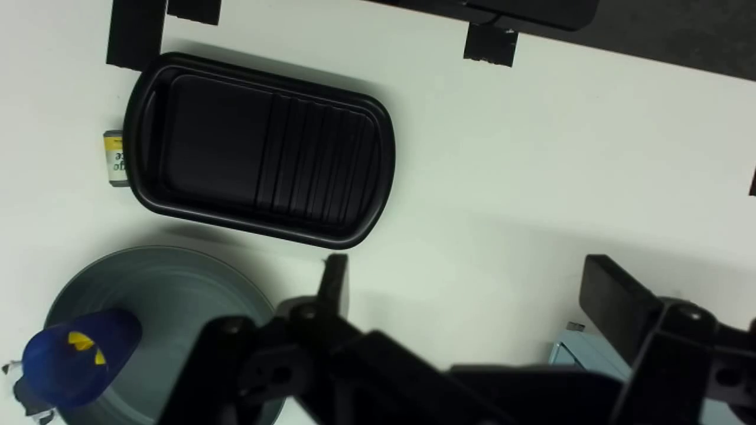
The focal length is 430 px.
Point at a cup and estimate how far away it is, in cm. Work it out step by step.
Position in the image: (55, 369)
Opposite edges: (71, 320), (97, 396)
Size in the image = √((97 − 71)² + (396 − 320)²) = 80 px
Actual size ≈ 7.3 cm
Distance = focal length × actual size ÷ size in the image = 430 × 7.3 ÷ 80 = 39.2 cm
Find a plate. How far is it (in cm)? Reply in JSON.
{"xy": [183, 296], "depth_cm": 46.0}
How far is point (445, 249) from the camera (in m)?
0.463
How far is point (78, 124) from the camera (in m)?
0.433
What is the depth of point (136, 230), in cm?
45.2
